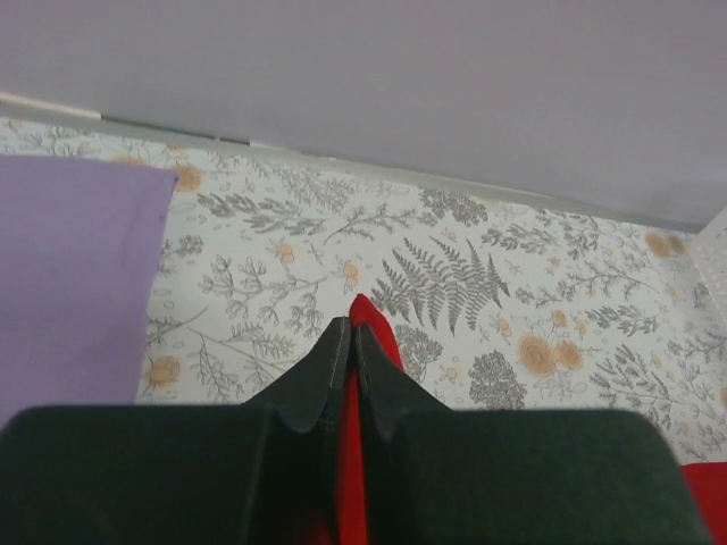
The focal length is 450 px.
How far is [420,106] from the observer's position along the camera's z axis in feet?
1.351

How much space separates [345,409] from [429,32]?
340mm

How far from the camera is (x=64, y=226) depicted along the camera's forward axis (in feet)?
0.957

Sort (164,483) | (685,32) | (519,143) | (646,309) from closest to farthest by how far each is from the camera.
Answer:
(164,483) → (685,32) → (519,143) → (646,309)

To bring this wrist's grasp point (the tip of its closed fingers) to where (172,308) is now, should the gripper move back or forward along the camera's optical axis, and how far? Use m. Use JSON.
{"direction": "forward", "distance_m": 0.168}

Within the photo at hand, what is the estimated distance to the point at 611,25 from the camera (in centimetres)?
35.4

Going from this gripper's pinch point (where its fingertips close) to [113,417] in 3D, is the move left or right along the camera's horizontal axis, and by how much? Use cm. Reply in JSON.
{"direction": "left", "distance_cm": 1.7}

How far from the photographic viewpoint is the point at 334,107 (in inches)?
15.94

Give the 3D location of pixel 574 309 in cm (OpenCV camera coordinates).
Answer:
(22.8, 3.4, 46.1)

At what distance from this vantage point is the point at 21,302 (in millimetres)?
265

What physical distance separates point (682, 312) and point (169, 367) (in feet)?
1.836

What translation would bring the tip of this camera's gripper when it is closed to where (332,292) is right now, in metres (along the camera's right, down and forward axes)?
(-0.017, -0.005, 0.220)

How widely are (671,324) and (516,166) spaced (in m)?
0.255

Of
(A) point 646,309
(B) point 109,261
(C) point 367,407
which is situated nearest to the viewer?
(C) point 367,407

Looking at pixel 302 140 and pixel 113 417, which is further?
pixel 302 140

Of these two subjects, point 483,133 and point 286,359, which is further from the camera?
point 483,133

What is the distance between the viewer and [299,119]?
41.6 cm

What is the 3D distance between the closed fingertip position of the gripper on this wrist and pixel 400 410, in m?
0.074

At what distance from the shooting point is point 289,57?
1.168 feet

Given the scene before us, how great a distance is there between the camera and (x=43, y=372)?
0.253m

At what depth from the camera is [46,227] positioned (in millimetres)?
289

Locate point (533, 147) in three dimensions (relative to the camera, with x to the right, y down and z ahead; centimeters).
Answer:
(19.2, -13.9, 47.6)

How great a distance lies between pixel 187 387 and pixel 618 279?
47.1cm

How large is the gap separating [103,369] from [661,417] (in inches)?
19.35

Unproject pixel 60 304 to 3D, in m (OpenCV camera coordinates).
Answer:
(-0.180, 0.017, 0.271)

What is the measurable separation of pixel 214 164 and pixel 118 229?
4.56 inches
